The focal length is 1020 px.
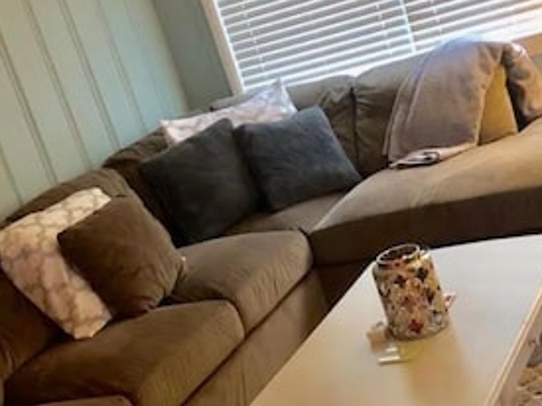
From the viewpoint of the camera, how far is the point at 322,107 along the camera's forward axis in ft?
14.2

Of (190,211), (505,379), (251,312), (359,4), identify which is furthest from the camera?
(359,4)

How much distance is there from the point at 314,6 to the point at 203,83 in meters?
0.70

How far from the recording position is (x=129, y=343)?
2.96 metres

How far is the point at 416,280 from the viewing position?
7.76ft

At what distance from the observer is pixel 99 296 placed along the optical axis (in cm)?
325

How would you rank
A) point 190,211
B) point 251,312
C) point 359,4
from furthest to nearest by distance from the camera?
point 359,4, point 190,211, point 251,312

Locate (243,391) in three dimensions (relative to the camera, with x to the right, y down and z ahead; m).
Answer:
(-0.08, 0.58, 3.15)

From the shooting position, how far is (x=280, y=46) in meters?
4.82

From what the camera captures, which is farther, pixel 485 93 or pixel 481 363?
pixel 485 93

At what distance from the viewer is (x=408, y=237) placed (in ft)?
11.5

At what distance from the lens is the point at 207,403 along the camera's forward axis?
2.99 metres

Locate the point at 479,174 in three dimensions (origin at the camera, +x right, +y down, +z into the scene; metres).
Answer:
(0.72, -0.10, 3.49)

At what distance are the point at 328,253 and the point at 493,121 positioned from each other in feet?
2.92

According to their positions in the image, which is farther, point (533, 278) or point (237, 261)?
point (237, 261)

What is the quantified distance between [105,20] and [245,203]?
47.6 inches

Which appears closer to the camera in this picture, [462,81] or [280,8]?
[462,81]

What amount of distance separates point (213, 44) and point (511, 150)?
182 cm

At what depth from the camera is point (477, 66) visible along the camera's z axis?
3952mm

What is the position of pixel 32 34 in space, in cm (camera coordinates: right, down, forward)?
(-97, -69, 417)

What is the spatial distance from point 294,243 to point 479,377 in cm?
151

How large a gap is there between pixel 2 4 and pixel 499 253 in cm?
232

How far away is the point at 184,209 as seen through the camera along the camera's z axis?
154 inches
